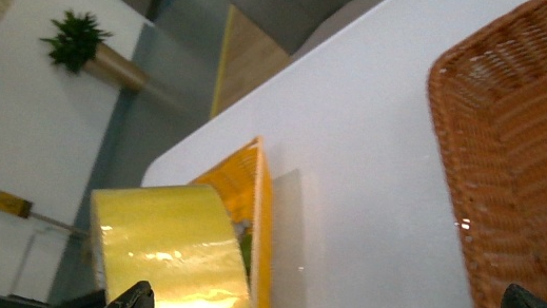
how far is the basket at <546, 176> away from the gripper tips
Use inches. 13.0 inches.
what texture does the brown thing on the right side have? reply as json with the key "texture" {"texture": "woven"}
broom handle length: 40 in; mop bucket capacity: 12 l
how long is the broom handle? 40 in
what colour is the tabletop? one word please white
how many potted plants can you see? there's one potted plant.
